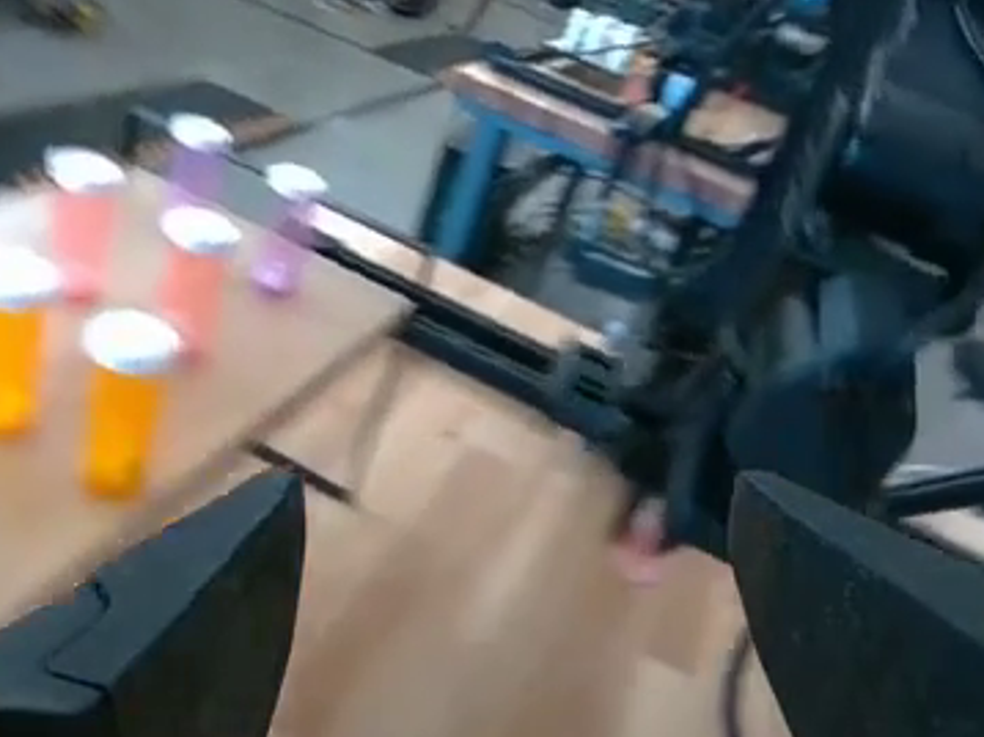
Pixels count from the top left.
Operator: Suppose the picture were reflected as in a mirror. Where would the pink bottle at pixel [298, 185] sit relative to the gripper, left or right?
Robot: Right
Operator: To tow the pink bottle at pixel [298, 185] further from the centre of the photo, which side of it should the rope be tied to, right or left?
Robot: Left
